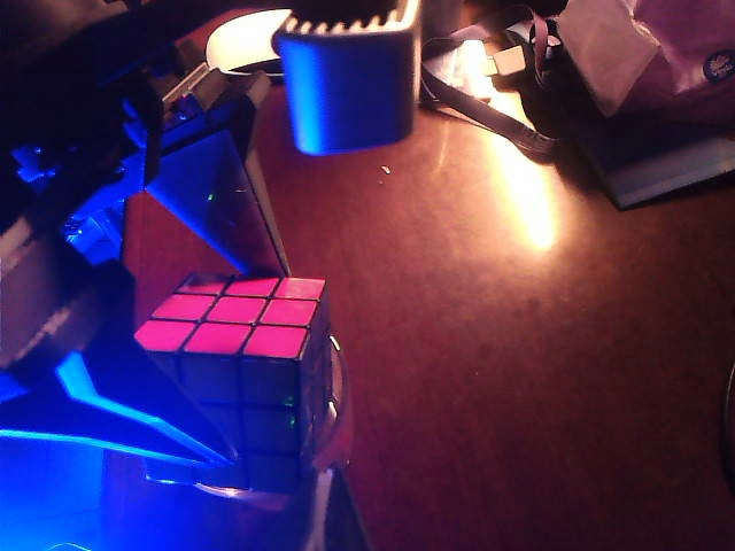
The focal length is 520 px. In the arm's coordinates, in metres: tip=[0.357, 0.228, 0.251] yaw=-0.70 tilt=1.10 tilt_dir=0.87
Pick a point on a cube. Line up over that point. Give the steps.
Cube: at (247, 355)
Spot straight below the gripper: below the image
Error right in the image ≈ -0.032 m
Error up in the image ≈ 0.046 m
Image right, in the arm's axes = (cos(yaw), sin(yaw)) = (cos(-0.70), sin(-0.70)) = (0.765, -0.644)
Image up, in the arm's axes = (-sin(yaw), cos(yaw)) = (0.644, 0.765)
Move = error right × image right + error up × image up = -0.032 × (0.765, -0.644) + 0.046 × (0.644, 0.765) = (0.005, 0.056) m
New position = tip + move = (0.357, 0.228) + (0.005, 0.056) = (0.362, 0.284) m
Distance to move = √(0.005² + 0.056²) = 0.056 m
Lined up to begin with (within 0.02 m)? 0.056 ≥ 0.02, so no
